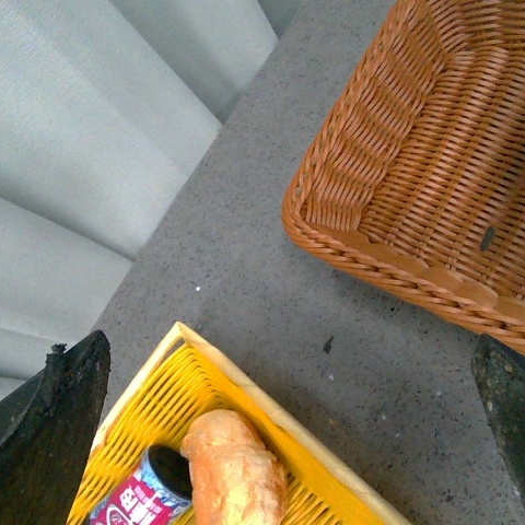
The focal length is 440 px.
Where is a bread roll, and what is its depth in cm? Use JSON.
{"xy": [240, 486], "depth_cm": 24.7}
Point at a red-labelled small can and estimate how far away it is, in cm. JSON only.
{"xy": [154, 494], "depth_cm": 27.5}
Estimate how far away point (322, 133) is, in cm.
29.7
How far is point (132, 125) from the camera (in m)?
0.36
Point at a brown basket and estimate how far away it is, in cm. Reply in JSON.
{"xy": [419, 191], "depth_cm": 30.8}
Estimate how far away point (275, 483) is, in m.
0.25
